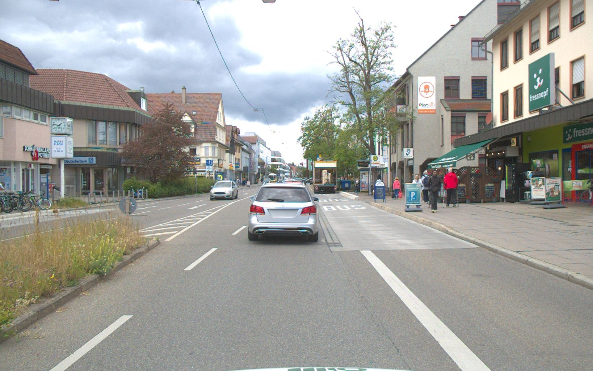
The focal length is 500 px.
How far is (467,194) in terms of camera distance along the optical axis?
26675 millimetres

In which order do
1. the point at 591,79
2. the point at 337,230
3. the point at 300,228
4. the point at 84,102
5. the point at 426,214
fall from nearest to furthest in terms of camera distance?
the point at 300,228
the point at 337,230
the point at 426,214
the point at 591,79
the point at 84,102

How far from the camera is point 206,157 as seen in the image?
78480mm

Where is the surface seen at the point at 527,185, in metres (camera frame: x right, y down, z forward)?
(10.92, 0.12, 24.01)

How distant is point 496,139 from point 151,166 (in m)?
29.8

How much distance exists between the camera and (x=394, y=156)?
52419 mm

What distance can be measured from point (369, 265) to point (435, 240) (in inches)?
160

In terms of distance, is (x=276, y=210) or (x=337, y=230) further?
(x=337, y=230)

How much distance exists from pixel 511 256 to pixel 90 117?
4455 centimetres

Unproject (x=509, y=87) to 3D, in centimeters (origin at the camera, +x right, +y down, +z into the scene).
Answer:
(1226, -531, 2941)

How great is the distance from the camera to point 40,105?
40.5m

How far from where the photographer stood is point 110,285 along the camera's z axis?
7320 mm

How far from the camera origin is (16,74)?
40157 mm

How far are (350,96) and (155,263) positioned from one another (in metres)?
36.4

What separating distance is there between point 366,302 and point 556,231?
8.68 m

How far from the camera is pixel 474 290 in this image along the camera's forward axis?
7.11 metres

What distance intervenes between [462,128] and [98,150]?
32.2 m

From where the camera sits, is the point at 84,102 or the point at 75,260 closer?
the point at 75,260

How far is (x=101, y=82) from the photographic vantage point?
5061 cm

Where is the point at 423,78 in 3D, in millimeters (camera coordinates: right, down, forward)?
(10496, -8507, 42769)

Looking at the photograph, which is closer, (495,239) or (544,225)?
(495,239)

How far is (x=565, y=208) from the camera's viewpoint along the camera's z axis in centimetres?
1890

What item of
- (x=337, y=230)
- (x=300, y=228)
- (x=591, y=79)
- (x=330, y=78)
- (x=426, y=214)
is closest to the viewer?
(x=300, y=228)
